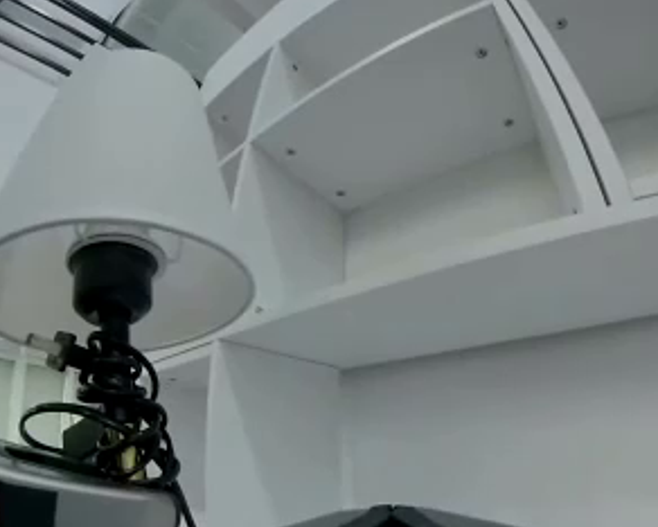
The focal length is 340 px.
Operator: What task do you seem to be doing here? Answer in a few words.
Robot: Unclear, possibly handling a lamp
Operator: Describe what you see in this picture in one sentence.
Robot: Looking upward, a lamp with a pale shade and a coiled black cord around its stem stands in front of empty white shelving.
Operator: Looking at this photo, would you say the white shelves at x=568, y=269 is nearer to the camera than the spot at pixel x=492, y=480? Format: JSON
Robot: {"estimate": true}
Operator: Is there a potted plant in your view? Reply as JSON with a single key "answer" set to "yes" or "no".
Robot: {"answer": "no"}
